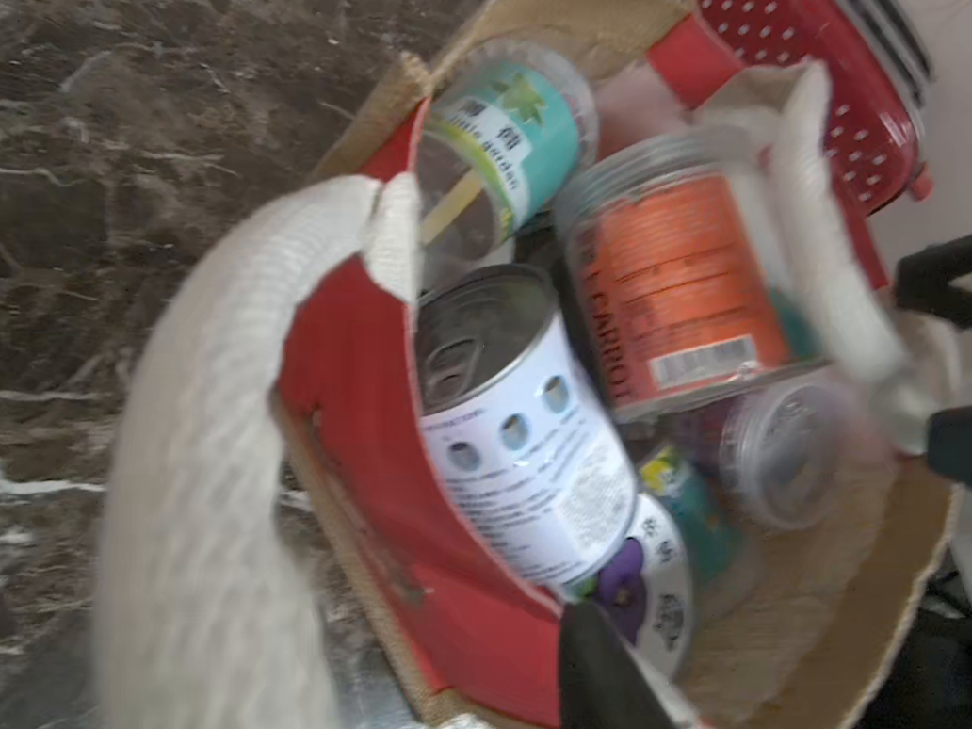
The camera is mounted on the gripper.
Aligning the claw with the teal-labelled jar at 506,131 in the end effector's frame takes 2.4 centimetres right and 3.2 centimetres up.
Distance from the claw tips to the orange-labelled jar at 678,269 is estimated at 15.9 centimetres.
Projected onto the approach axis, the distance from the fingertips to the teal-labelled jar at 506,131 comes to 16.1 centimetres.
